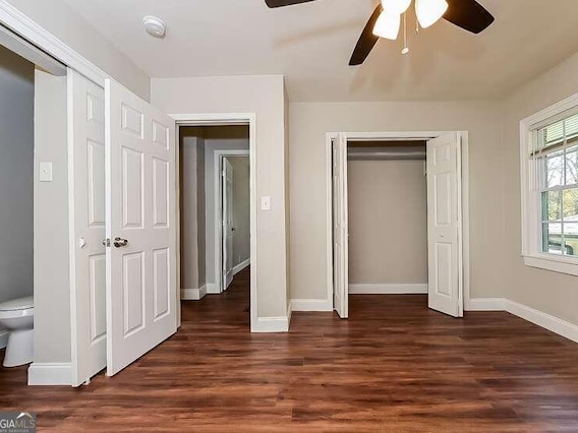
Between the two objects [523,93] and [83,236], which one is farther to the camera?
[523,93]

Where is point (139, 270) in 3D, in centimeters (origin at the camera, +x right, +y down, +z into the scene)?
(-114, 42, 260)

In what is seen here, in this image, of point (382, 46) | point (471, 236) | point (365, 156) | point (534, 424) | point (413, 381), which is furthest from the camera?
point (365, 156)

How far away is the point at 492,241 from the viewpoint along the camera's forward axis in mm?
3825

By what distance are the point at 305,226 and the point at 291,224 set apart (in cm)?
17

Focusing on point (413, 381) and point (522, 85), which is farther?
point (522, 85)

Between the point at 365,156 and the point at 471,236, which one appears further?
the point at 365,156

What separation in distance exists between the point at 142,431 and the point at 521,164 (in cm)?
397

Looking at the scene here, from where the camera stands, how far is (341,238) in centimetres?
357

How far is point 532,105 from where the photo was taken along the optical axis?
3.30 m

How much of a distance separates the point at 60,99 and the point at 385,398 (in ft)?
9.10

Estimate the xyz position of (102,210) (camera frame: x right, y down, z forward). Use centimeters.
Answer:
(-132, -4, 241)

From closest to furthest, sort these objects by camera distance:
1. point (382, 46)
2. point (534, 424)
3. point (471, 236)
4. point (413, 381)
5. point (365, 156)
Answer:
point (534, 424) → point (413, 381) → point (382, 46) → point (471, 236) → point (365, 156)

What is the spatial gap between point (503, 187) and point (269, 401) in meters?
3.49

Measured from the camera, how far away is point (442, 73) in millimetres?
3080

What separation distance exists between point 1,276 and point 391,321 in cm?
359

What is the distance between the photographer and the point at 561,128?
301cm

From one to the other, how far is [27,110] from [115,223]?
1787mm

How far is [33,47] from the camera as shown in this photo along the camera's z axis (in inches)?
75.1

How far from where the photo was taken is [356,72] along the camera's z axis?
3.10 meters

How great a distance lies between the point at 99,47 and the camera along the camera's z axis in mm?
2442

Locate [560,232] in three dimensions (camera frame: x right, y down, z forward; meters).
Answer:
(2.55, 0.15, 3.08)

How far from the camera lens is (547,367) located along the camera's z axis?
2.32 meters
